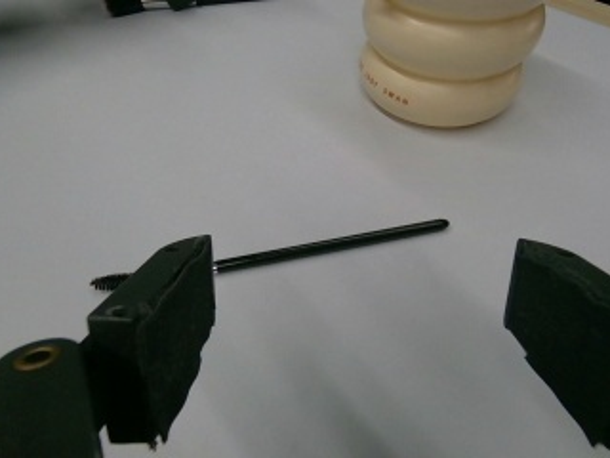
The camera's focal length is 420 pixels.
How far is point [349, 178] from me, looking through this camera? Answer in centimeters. 23.0
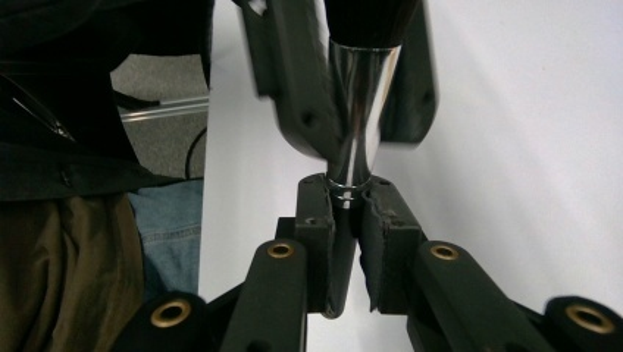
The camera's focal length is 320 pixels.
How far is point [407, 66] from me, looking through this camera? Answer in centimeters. 8.0
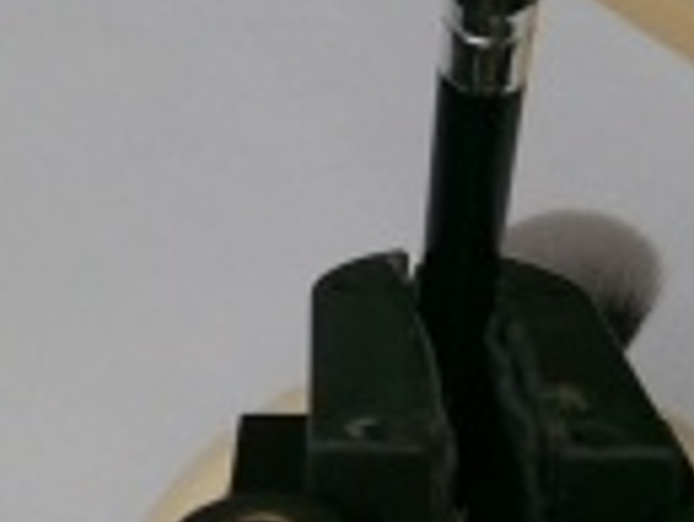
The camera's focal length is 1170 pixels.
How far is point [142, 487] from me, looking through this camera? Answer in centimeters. 27.5
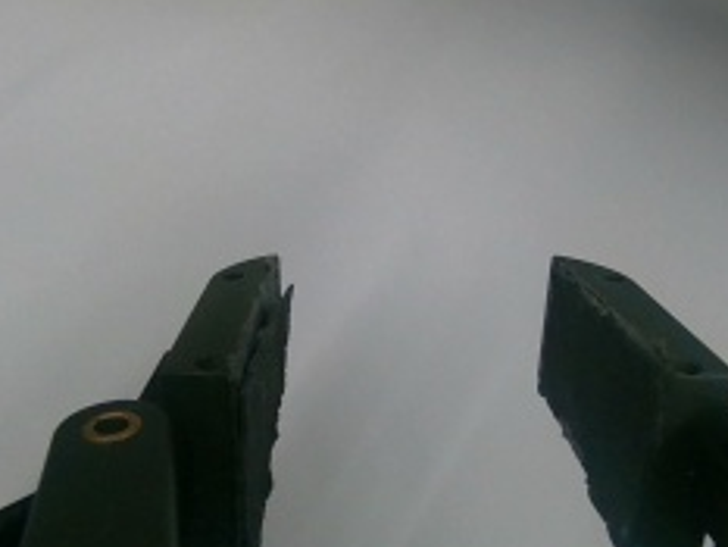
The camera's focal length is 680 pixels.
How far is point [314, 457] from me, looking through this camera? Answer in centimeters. 19.2
